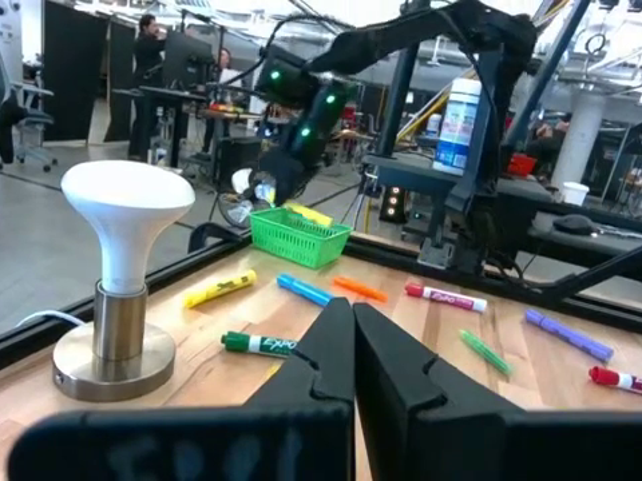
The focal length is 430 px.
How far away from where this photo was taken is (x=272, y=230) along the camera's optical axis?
1.746 feet

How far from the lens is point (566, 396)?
364 mm

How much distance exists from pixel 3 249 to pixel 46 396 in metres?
2.21

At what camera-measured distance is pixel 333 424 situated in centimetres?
3.5

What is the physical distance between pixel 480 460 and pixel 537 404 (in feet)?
1.20

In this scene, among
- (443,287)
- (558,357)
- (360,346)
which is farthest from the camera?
(443,287)

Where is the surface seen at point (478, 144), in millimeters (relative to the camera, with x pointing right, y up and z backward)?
(235, 143, -651)

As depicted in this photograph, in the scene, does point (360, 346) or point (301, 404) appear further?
point (360, 346)

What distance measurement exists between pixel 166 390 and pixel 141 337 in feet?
0.16

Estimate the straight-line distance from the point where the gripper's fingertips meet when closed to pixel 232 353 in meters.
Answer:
0.26

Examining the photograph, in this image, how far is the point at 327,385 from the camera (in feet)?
0.21

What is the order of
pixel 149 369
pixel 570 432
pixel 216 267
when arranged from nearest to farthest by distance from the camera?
pixel 570 432 → pixel 149 369 → pixel 216 267

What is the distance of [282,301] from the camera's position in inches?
17.06

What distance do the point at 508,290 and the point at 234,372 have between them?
1.182ft

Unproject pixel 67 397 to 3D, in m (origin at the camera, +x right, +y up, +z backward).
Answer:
(-0.169, -0.105, -0.284)

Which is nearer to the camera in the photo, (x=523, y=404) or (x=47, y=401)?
(x=47, y=401)

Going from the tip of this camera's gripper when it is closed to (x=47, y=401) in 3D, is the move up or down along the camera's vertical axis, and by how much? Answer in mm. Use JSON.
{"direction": "down", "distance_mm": 85}

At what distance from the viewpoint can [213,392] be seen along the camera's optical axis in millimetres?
307

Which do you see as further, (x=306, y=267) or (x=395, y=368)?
(x=306, y=267)

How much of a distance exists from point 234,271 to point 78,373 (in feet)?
0.66

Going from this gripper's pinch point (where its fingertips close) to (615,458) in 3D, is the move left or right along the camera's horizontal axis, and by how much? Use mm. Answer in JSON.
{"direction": "right", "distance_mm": 16}

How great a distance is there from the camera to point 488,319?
1.518 ft

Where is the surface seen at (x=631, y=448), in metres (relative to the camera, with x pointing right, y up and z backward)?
(0.026, -0.018, -0.036)

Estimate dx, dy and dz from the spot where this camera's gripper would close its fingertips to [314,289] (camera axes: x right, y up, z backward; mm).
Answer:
(-15, -31, -340)

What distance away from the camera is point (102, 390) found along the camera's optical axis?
29.0 centimetres

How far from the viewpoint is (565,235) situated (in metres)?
0.69

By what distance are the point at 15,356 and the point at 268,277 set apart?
9.28 inches
